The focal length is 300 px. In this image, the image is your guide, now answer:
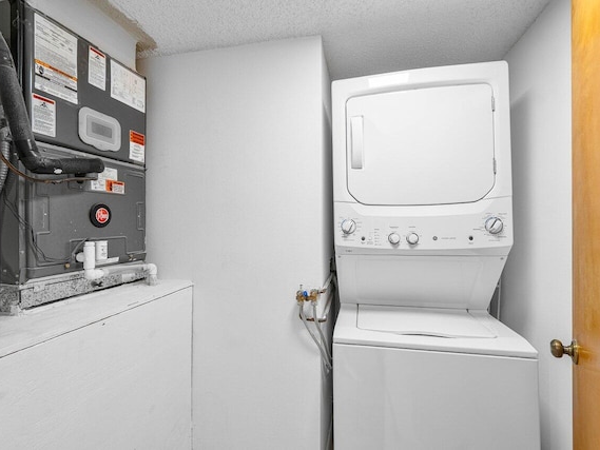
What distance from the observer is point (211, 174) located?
1654 millimetres

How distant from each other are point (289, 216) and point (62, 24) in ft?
4.13

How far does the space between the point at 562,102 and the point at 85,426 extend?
228cm

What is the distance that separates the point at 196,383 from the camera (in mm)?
1646

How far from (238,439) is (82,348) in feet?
3.34

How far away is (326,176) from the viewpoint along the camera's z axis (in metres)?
1.70

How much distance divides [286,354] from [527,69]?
6.41ft

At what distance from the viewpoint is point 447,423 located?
1217mm

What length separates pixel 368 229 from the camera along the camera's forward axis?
4.87 ft

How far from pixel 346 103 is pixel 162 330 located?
1440mm

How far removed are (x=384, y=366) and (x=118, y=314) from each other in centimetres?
111

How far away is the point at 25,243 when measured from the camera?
1.08 meters

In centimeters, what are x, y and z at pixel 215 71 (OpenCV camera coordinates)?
(-47, -86, 166)

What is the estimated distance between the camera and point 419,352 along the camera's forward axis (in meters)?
1.26

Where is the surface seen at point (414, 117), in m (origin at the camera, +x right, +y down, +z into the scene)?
(0.56, -0.53, 1.45)

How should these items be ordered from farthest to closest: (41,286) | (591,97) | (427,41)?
(427,41), (41,286), (591,97)

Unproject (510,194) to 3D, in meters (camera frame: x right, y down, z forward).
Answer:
(0.98, -0.14, 1.38)

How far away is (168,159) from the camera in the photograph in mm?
1707

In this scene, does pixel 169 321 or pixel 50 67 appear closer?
pixel 50 67

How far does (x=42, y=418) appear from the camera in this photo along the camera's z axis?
0.87m

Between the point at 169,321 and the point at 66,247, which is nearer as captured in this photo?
the point at 66,247

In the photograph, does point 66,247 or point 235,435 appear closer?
point 66,247

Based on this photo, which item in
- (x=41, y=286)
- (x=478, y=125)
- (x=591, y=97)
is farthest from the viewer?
(x=478, y=125)
